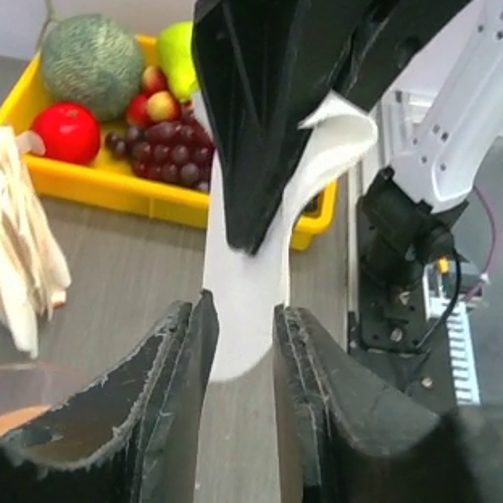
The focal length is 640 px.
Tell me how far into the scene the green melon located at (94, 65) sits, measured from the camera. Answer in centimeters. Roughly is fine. 68 centimeters
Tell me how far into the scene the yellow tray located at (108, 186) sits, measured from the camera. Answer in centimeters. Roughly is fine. 65 centimeters
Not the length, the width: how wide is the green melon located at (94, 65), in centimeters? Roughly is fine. 11 centimeters
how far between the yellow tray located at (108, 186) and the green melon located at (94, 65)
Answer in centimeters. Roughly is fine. 14 centimeters
